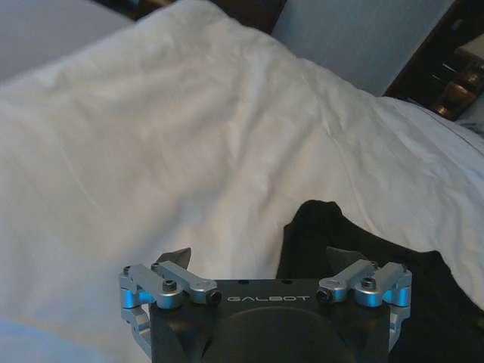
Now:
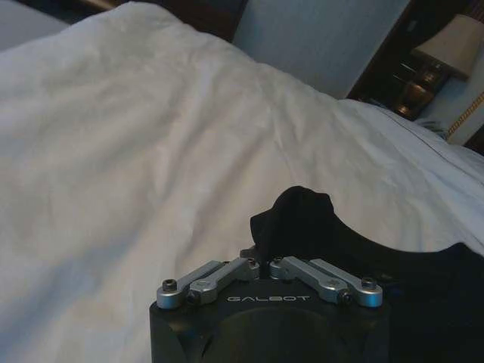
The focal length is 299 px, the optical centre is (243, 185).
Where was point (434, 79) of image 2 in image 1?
[478, 79]
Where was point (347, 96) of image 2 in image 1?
[384, 93]
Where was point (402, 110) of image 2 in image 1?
[441, 110]
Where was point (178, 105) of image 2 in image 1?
[240, 90]
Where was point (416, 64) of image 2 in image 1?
[458, 65]
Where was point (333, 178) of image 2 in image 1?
[377, 164]
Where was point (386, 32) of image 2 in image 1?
[428, 31]
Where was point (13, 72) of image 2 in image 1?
[118, 55]
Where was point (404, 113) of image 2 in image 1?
[444, 113]
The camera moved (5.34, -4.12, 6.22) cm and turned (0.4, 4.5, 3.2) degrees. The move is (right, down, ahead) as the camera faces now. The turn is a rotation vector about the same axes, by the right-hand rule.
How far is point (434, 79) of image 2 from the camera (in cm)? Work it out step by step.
In image 1: (478, 79)
Lens distortion: small
Without the rotation = (478, 79) rotated by (-0.4, -4.5, -3.2) degrees = (436, 75)
Disparity in y = 75 − 79 = -4 px, too small to triangulate
Estimated depth ≈ 216.8 cm
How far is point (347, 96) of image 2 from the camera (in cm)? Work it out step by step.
In image 1: (384, 93)
Lens distortion: small
Without the rotation = (384, 93) rotated by (-0.4, -4.5, -3.2) degrees = (351, 91)
Disparity in y = 91 − 96 = -5 px, too small to triangulate
Estimated depth ≈ 350.7 cm
